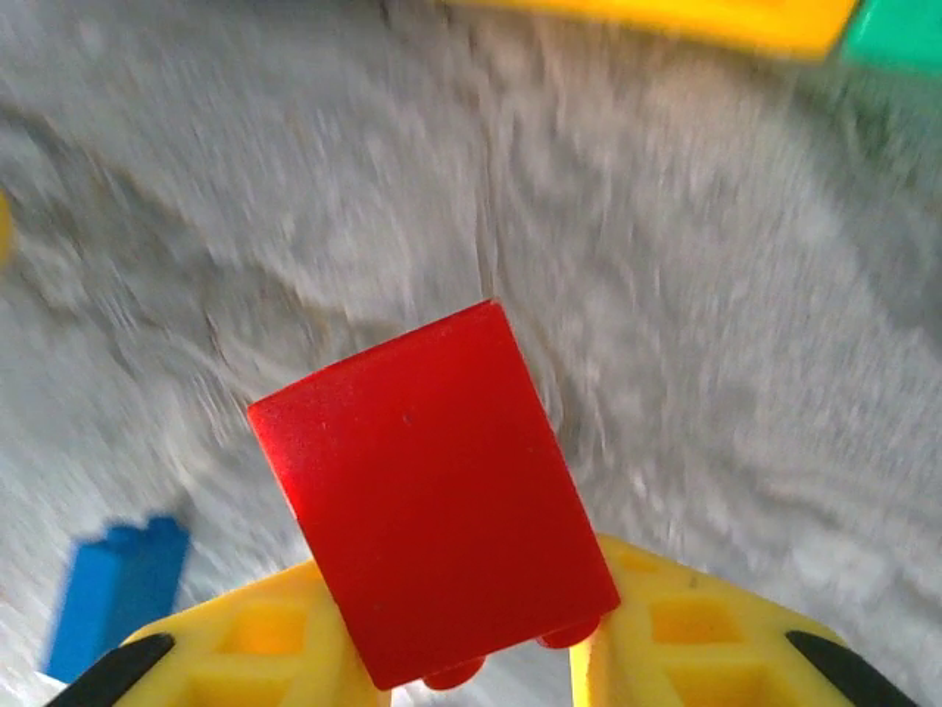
| straight-line distance the teal bin at pixel <891, 33> to the red lego at pixel <414, 452> | 14.9 centimeters |
| required jaw opening for the red lego at pixel <414, 452> | 3.1 centimeters |
| depth of the teal bin | 13.2 centimeters |
